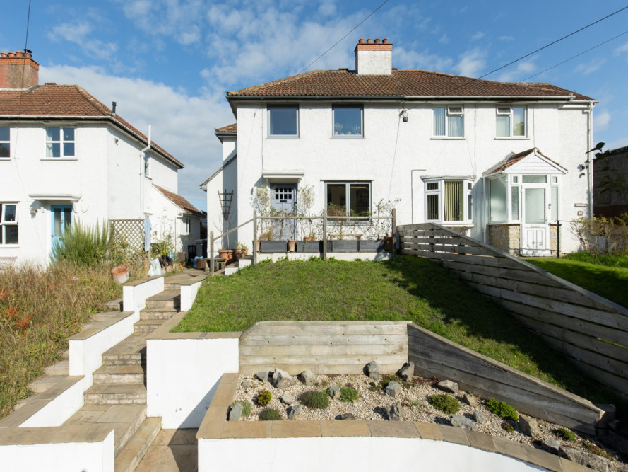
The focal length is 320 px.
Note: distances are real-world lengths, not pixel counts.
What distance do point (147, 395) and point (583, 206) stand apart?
15.4 meters

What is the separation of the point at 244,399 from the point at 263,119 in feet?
32.9

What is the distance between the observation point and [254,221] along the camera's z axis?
29.8ft

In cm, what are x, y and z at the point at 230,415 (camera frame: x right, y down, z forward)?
(-105, 226, 408)

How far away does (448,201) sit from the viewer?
1208cm

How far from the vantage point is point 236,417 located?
13.2 feet

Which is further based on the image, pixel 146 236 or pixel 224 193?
pixel 224 193

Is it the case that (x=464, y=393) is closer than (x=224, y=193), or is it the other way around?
(x=464, y=393)

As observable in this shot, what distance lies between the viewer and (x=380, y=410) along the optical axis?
14.3 ft

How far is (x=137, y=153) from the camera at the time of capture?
14.6 m

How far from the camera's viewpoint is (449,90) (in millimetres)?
12427

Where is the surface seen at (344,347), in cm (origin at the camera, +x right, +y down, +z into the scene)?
(52, 186, 530)

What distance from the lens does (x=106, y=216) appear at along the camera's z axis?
39.8 ft

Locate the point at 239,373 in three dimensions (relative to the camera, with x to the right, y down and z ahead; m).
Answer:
(-1.20, 2.23, 5.23)

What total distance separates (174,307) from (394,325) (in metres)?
4.91

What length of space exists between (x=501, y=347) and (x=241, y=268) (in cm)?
671

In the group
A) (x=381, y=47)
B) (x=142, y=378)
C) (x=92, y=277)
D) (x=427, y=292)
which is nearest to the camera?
(x=142, y=378)

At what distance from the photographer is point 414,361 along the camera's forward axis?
520 centimetres

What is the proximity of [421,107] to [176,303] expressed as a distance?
10950mm

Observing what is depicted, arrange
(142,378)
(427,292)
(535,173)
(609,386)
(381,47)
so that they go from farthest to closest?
(381,47) → (535,173) → (427,292) → (142,378) → (609,386)

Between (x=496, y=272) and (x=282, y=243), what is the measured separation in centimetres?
588

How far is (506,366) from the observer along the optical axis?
4.27 meters

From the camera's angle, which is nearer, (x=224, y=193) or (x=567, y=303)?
(x=567, y=303)
